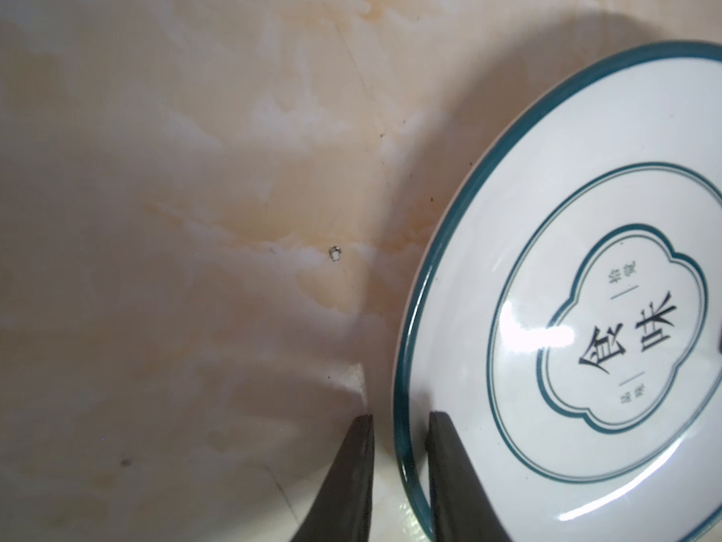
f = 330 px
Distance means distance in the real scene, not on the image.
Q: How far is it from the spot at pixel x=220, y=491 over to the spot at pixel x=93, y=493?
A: About 0.027 m
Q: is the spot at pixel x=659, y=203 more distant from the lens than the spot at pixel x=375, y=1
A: Yes
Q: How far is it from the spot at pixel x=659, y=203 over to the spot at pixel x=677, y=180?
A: About 0.009 m
